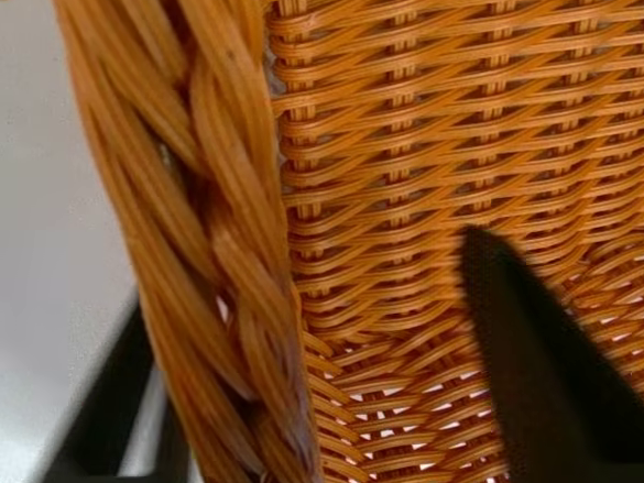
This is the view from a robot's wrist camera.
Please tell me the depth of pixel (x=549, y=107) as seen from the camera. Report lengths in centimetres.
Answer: 17.2 cm
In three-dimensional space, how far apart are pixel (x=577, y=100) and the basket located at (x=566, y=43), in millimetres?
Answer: 15 mm
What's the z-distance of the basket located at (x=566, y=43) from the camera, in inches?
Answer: 6.5 in
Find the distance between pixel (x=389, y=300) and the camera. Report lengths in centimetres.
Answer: 17.6 cm
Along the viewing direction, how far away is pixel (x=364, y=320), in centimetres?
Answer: 17.5 cm
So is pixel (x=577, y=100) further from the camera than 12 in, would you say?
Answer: no
